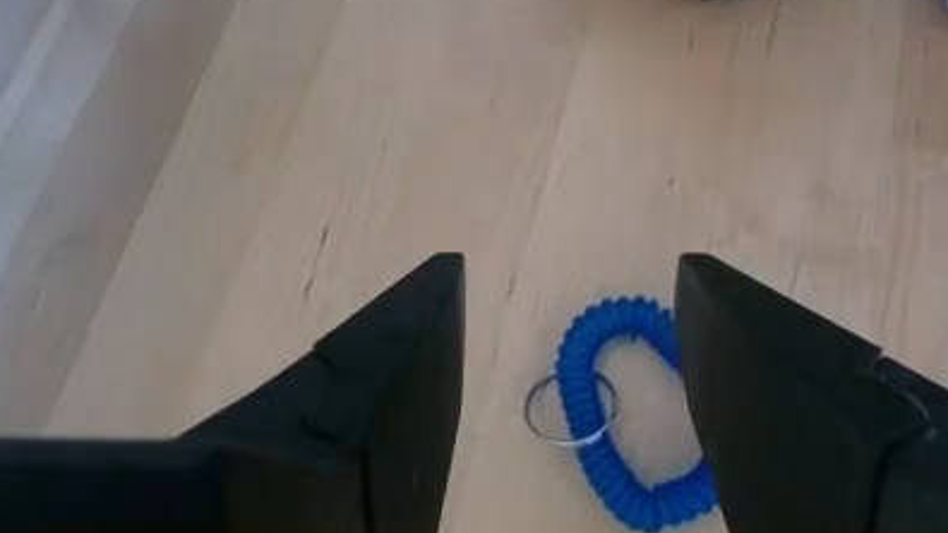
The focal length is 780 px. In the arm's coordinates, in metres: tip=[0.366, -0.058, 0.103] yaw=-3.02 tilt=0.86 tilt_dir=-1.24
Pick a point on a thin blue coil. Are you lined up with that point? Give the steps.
Thin blue coil: at (668, 505)
Spot straight below the gripper: (632, 415)
Offset right in the image ≈ 0.007 m
Offset up in the image ≈ -0.022 m
Image right, in the arm's axes = (cos(yaw), sin(yaw)) = (cos(-3.02), sin(-3.02)) = (-0.993, -0.121)
Image up, in the arm's axes = (-sin(yaw), cos(yaw)) = (0.121, -0.993)
Move = offset right × image right + offset up × image up = 0.007 × (-0.993, -0.121) + (-0.022) × (0.121, -0.993) = (-0.010, 0.021) m
New position = tip + move = (0.366, -0.058) + (-0.010, 0.021) = (0.356, -0.037) m
Distance to move = √((-0.010)² + 0.021²) = 0.023 m
Lined up (within 0.02 m)? 0.023 ≥ 0.02, so no
